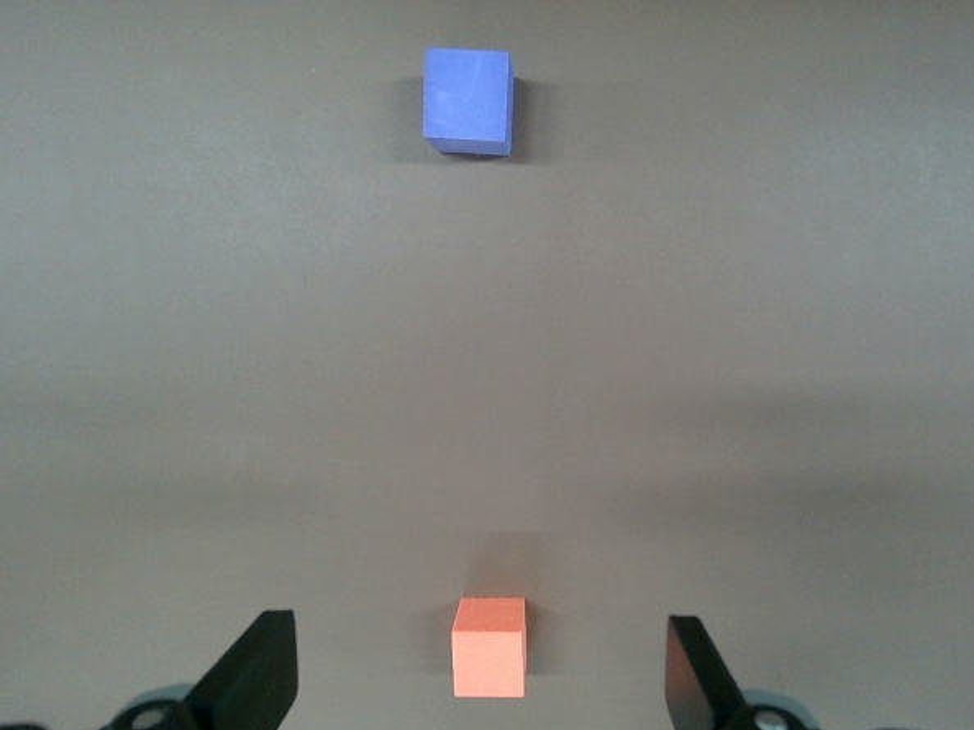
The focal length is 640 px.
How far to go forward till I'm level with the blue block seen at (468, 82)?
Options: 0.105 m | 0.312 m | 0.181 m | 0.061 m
0.312 m
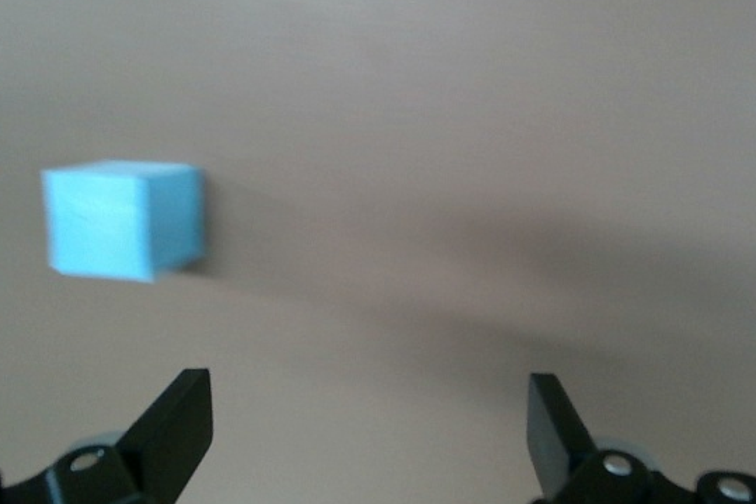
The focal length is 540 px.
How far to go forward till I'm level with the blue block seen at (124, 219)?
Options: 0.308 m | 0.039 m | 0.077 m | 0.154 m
0.154 m
